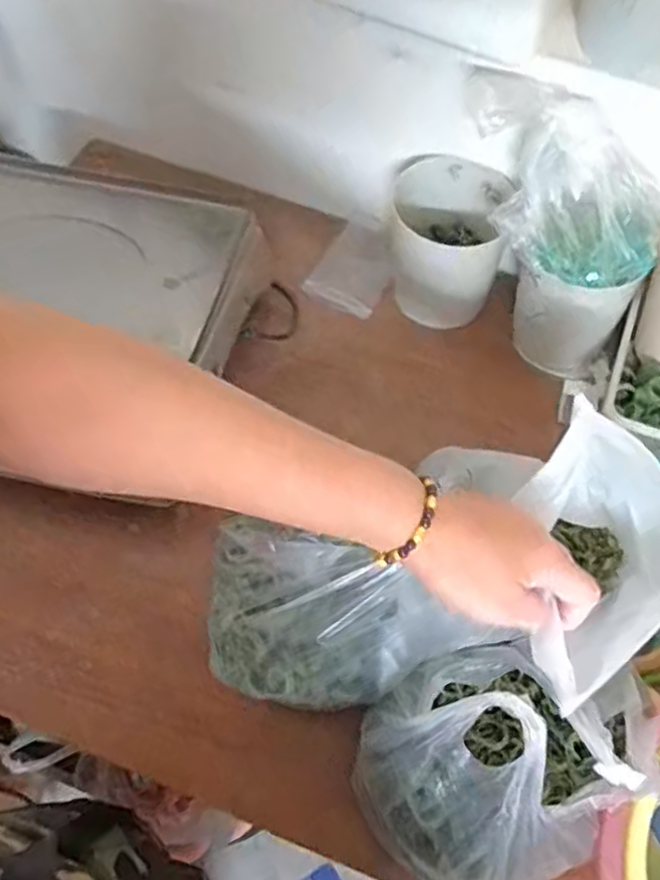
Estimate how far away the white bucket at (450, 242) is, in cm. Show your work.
Endpoints: (449, 155), (449, 330)
True span ≈ 17.2 cm
Apparent span = 330 − 155 = 175 px
Focal length ≈ 680 px
Distance = focal length × true span ÷ apparent span = 680 × 17.2 ÷ 175 = 66.8 cm
